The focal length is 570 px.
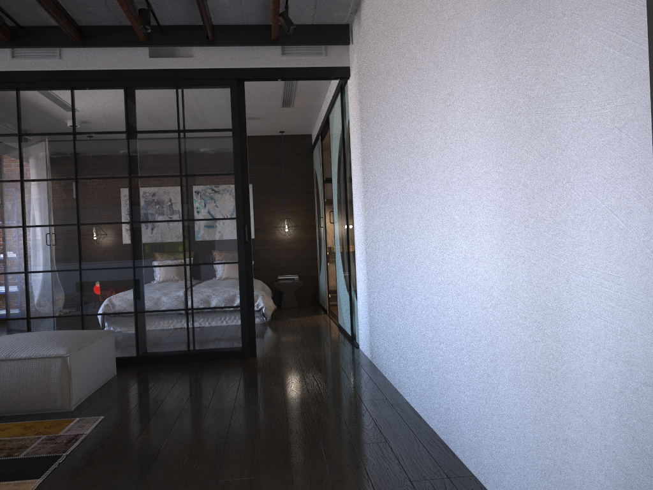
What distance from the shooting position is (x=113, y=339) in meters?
4.38

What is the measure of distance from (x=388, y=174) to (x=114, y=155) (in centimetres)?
245

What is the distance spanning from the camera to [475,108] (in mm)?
2026

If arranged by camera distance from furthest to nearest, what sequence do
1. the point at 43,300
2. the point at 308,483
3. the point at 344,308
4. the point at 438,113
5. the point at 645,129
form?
the point at 344,308 → the point at 43,300 → the point at 438,113 → the point at 308,483 → the point at 645,129

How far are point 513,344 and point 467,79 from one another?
3.20 feet

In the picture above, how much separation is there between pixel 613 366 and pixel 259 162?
8.08 m

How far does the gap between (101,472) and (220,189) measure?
9.12 feet

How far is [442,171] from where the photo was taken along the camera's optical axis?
8.01ft

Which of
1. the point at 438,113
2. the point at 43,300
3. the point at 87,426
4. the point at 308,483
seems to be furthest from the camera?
the point at 43,300

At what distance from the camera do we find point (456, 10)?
217 cm

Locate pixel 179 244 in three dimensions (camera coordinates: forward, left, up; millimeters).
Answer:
(4740, 1232, 33)

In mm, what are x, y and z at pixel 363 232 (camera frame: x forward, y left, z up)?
(4567, -296, 130)

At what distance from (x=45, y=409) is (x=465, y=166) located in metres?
2.82

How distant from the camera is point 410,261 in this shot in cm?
307

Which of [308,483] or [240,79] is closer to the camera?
[308,483]

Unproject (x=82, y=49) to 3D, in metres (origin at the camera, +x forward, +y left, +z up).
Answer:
(4.63, 2.00, 1.63)

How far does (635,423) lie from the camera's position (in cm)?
120

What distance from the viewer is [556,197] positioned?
149cm

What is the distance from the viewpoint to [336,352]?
192 inches

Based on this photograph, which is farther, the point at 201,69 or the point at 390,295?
the point at 201,69

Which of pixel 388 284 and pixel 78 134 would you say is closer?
pixel 388 284

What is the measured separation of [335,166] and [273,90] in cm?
124

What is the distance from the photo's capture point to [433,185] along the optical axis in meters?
2.58
